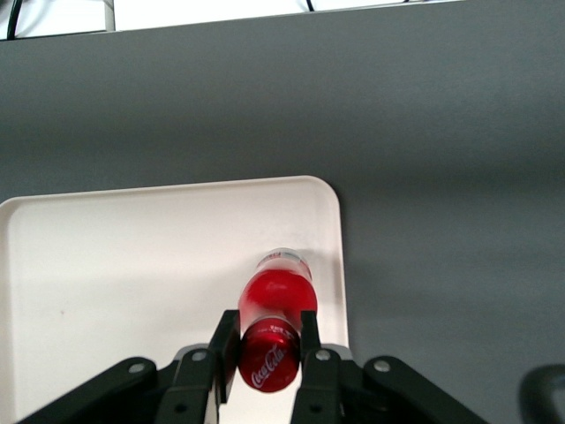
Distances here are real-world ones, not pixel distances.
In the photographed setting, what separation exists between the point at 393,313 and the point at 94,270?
0.32 m

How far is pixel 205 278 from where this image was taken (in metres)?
0.36

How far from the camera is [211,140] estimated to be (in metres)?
0.36

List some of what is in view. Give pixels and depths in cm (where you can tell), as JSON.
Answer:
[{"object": "tray", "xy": [132, 265], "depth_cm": 36.6}, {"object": "coke bottle", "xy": [275, 309]}]

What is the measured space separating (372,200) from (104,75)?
32.2 centimetres

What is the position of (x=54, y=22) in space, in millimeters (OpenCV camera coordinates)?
(-269, -219, 389)

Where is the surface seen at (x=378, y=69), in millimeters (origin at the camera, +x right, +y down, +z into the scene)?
(96, -150, 355)

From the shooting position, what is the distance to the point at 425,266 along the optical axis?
0.35m

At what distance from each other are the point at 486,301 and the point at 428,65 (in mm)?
251

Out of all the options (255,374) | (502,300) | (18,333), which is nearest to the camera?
(255,374)

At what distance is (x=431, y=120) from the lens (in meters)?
0.35

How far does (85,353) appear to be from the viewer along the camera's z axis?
0.37 meters

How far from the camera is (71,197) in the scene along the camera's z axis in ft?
1.22

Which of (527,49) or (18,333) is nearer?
(527,49)

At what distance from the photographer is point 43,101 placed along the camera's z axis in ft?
1.23

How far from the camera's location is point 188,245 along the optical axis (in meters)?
0.36

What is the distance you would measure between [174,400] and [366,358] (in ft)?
1.00

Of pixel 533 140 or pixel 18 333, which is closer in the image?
pixel 533 140
